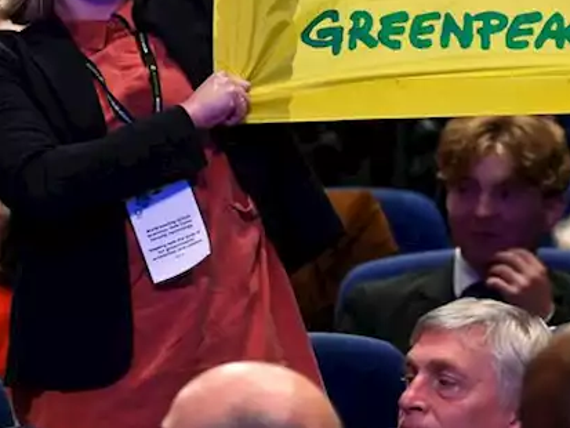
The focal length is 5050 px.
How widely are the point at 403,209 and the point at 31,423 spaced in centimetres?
387

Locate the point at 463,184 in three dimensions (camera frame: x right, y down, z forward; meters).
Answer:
(0.39, -0.07, 11.18)

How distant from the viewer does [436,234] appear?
40.8 feet

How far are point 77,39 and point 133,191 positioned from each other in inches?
17.1

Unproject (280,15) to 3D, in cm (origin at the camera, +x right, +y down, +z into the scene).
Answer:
(-1, -33, 851)

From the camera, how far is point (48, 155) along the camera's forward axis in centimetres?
829

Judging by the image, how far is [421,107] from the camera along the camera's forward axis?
27.9 feet

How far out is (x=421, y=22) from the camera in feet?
27.9

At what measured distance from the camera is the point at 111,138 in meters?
8.28

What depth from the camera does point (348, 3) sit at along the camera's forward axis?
8529 millimetres

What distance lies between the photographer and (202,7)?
28.9 ft

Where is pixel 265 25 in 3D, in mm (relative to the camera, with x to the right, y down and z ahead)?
(-33, -317, 8501)

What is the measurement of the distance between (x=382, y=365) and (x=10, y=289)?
1288 mm

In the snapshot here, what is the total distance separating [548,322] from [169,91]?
221cm

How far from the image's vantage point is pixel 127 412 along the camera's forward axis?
8539 millimetres

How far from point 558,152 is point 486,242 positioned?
1.10 ft

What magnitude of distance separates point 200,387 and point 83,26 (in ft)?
5.98

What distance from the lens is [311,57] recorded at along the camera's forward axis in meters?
8.52
